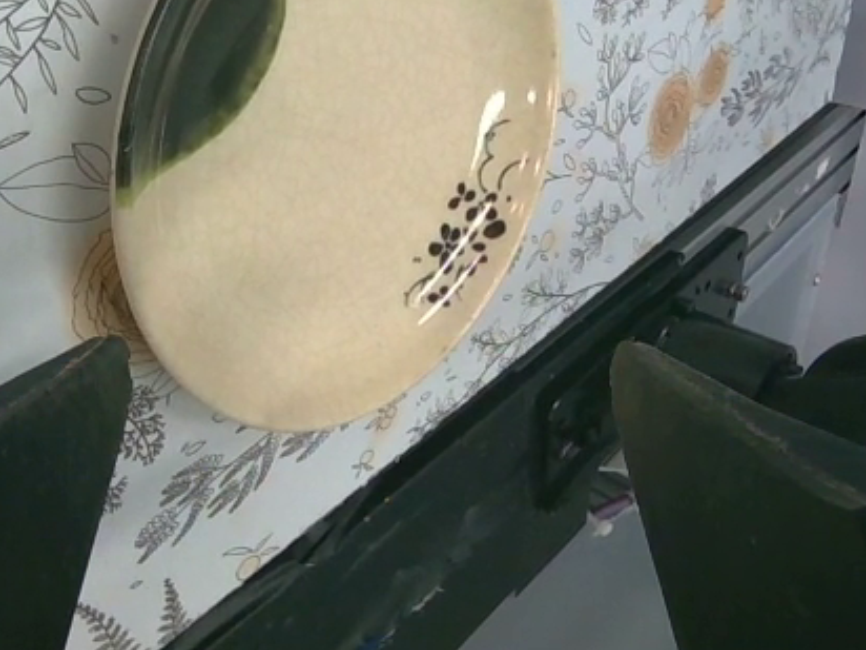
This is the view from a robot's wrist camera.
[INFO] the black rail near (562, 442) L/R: right
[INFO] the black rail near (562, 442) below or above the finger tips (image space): below
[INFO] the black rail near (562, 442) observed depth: 37.6 centimeters
